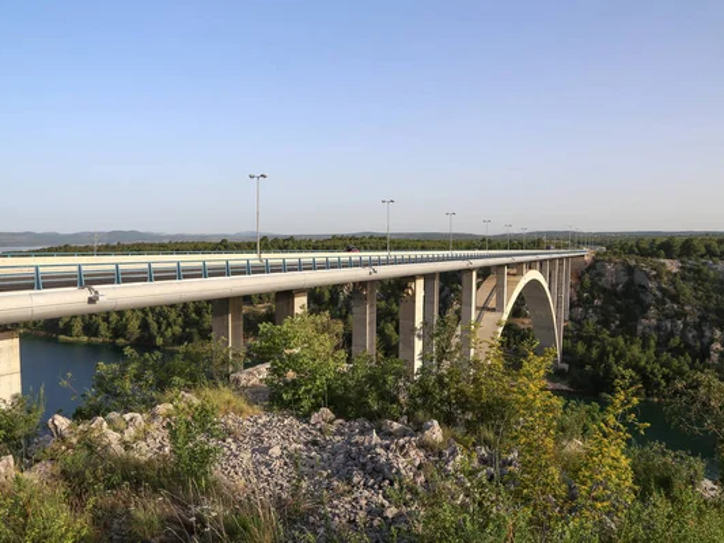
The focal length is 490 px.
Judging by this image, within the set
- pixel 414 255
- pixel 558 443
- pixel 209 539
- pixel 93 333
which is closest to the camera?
pixel 209 539

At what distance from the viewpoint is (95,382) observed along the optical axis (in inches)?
464

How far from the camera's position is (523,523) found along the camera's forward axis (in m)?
4.12

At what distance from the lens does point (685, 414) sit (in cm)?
1291

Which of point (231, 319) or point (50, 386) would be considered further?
point (50, 386)

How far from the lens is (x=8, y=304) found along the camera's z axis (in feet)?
31.5

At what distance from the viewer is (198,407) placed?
24.6 ft

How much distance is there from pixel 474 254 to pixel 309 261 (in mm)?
20992

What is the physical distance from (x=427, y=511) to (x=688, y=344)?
65187 mm

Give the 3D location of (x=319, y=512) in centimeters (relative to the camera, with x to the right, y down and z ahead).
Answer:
(-47, 268, 547)

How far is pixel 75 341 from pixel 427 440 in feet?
211

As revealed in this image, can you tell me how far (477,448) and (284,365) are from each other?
5.23 m

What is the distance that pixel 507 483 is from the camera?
19.6 ft

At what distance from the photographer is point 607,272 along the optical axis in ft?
232

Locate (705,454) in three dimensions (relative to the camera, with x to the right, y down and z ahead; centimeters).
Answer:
(2228, 1185, 3173)

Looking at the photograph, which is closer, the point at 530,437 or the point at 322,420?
the point at 530,437

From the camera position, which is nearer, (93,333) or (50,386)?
(50,386)

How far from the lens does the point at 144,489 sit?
618 cm

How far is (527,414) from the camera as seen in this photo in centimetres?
603

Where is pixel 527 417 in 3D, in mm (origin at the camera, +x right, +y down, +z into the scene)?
(1938, 1709, 5740)

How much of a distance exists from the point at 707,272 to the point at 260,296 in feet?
195

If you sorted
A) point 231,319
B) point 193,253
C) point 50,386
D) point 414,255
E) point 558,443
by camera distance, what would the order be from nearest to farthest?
point 558,443, point 231,319, point 193,253, point 414,255, point 50,386

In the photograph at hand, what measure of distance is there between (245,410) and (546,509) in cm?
641
